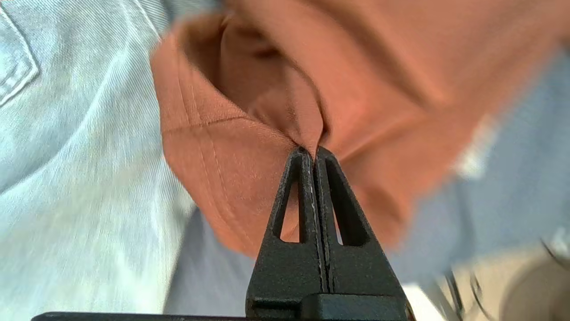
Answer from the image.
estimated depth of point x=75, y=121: 19.1 cm.
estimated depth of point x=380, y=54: 18.3 cm.
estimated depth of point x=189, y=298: 22.6 cm.
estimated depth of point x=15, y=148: 18.5 cm.
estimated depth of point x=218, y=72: 17.3 cm.
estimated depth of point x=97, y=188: 19.1 cm.
